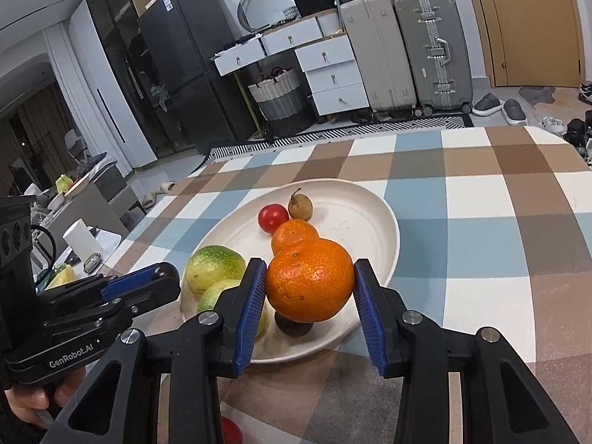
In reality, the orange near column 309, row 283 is 3.8cm wide.
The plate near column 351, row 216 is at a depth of 25.3cm.
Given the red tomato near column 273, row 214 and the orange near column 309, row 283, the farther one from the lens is the red tomato.
